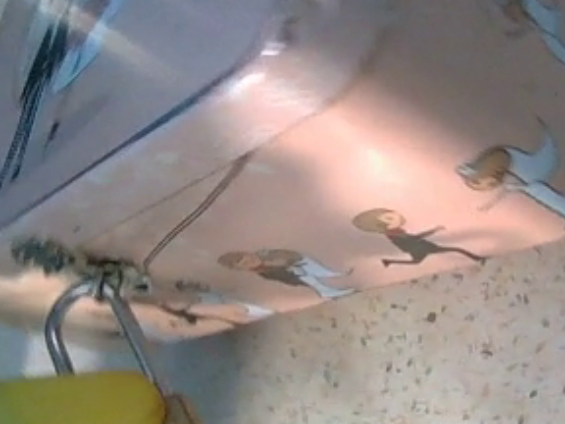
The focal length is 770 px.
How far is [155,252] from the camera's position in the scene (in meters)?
0.21

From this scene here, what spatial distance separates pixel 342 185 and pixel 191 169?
0.100ft

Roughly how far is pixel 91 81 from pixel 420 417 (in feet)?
0.43

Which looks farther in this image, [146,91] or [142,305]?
[142,305]

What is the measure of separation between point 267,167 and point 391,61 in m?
0.04

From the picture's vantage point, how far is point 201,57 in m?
0.14

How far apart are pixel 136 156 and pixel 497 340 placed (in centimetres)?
11.3

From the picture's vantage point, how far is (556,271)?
197mm

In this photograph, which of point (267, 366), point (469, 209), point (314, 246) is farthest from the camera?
point (267, 366)

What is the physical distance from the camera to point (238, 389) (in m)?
0.30

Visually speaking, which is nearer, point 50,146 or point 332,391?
point 50,146

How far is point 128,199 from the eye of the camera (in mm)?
175

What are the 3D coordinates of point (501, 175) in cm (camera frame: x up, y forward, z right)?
(0.7, 15.0, 4.4)

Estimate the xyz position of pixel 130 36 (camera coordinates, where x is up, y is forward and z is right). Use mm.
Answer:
(41, 184, -35)

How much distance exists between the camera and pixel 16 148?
0.23m

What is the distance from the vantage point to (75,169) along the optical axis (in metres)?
0.18

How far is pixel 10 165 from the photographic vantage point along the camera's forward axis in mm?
230

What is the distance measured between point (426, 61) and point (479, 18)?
2.1cm

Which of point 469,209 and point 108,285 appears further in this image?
point 108,285

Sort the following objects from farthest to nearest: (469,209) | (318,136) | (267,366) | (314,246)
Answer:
(267,366)
(314,246)
(469,209)
(318,136)

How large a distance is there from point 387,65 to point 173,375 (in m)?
0.25

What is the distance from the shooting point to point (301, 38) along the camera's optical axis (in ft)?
0.41

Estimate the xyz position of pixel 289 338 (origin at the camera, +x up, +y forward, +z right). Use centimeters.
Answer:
(-4.7, 28.6, 0.3)
